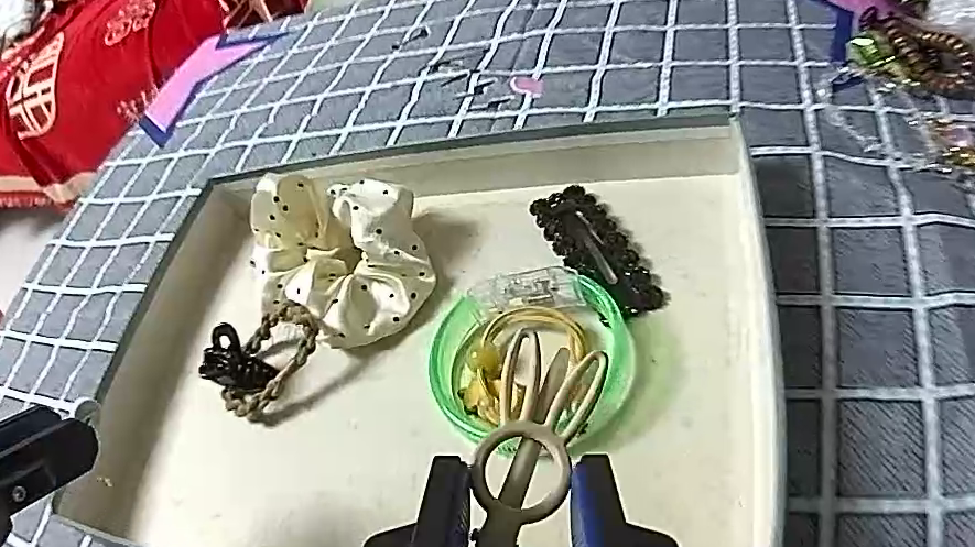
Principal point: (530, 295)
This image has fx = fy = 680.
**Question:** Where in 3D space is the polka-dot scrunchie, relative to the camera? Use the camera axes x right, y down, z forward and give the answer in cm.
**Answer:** [-7.8, -2.7, 30.5]

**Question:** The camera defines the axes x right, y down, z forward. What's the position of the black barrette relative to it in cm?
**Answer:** [3.6, -2.9, 28.7]

